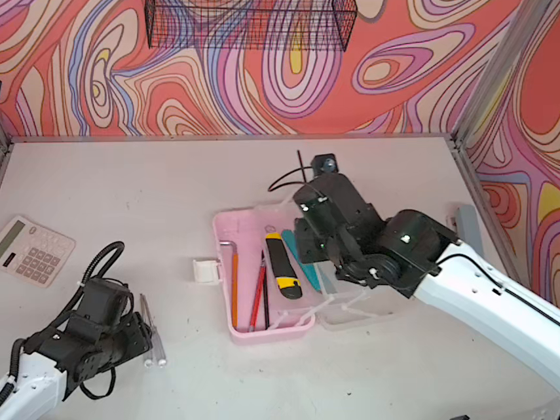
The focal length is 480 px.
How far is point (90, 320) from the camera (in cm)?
65.9
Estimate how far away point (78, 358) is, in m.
0.596
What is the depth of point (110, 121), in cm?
123.9
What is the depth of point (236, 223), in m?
1.029
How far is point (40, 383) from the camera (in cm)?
54.5
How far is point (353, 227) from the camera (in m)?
0.542
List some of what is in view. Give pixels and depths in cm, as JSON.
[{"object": "pink calculator", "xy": [27, 248], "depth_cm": 99.9}]
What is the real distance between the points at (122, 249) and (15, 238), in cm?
37.9
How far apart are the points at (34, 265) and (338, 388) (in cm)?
63.0
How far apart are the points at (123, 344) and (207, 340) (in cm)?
20.2
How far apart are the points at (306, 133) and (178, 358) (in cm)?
68.0
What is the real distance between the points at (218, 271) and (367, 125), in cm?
61.7
